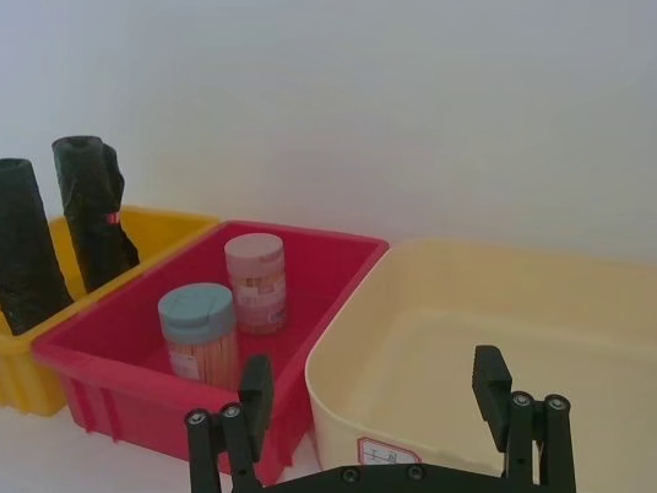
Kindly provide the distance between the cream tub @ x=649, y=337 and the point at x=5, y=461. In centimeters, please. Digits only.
49.8
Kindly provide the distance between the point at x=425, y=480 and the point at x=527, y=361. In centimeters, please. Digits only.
32.2
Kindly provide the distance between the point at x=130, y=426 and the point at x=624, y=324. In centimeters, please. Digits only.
40.1
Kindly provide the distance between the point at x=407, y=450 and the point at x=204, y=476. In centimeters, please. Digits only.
11.6
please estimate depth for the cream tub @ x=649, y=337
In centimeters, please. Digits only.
39.8
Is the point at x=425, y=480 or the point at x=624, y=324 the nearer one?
point at x=425, y=480
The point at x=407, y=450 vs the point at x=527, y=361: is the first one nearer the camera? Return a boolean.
True
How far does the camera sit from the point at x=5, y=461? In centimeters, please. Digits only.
31.8
